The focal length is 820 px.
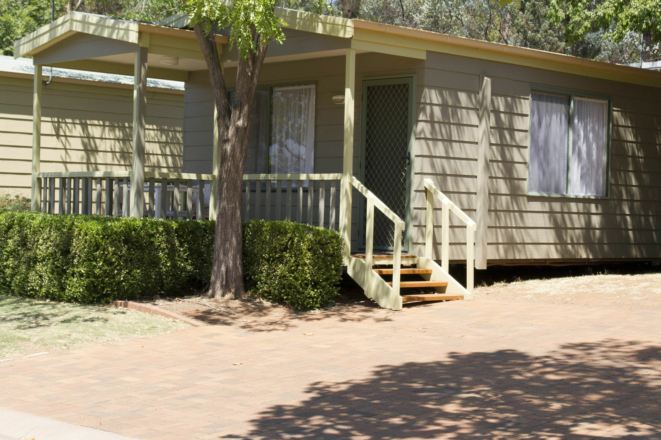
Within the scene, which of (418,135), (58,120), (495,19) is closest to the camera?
(418,135)

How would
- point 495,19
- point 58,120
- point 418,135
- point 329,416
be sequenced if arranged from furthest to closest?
point 495,19, point 58,120, point 418,135, point 329,416

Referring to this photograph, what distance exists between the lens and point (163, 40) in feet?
36.7

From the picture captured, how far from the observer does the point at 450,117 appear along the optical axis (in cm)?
1123

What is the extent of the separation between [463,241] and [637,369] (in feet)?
16.4

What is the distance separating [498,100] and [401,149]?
62.7 inches

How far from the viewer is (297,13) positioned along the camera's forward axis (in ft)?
33.7

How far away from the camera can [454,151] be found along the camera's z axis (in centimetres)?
1130

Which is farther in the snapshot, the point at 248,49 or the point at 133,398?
the point at 248,49

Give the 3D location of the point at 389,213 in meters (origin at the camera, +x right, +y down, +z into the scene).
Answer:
(0.71, -0.07, 9.91)

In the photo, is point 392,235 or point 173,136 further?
point 173,136

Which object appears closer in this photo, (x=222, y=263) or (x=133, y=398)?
(x=133, y=398)

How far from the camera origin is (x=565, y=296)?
10832mm

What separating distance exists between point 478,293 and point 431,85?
2951 mm

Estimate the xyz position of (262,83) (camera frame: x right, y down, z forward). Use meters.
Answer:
(-1.08, -2.18, 13.07)

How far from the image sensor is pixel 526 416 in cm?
554

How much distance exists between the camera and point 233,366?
732 cm

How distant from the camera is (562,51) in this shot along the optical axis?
2729cm

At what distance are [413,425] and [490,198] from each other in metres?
6.70

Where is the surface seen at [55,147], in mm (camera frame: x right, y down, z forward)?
(-5094, -1337, 15277)

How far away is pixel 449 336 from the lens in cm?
845

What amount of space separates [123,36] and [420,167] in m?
4.34

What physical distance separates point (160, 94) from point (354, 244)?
6.75m
